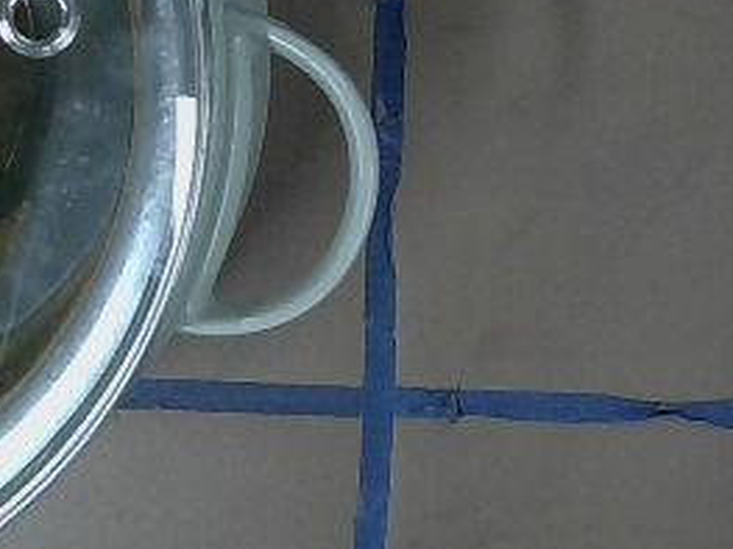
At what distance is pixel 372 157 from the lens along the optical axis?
11.53 inches

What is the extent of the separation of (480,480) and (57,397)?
0.592 feet

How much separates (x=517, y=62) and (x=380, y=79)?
1.69 inches

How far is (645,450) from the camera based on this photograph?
1.393 feet

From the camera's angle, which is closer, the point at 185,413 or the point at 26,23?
the point at 26,23

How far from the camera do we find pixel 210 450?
0.423 metres

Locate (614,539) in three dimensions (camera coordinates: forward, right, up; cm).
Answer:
(43.0, 8.0, -8.5)

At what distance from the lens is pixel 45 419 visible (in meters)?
0.284

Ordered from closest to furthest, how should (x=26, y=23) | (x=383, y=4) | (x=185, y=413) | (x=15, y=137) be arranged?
(x=26, y=23), (x=15, y=137), (x=383, y=4), (x=185, y=413)

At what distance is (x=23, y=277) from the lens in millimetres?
328

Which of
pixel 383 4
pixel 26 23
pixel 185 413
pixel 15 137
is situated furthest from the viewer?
pixel 185 413

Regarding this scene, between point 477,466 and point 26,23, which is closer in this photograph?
point 26,23

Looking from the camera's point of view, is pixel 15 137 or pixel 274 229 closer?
pixel 15 137

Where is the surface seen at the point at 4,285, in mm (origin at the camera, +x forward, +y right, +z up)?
(330, -92, -3)

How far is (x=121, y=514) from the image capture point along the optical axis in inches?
16.81

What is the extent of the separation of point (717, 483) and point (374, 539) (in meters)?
0.112

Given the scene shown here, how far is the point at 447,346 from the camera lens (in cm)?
41.7

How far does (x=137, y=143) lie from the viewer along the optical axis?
0.280 meters

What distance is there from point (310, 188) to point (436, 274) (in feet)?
0.158

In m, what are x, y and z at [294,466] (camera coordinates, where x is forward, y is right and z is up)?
(0.424, -0.023, -0.061)

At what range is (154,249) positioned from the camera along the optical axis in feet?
0.915

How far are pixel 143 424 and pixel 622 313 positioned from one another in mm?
157

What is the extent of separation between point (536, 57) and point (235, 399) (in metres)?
0.145
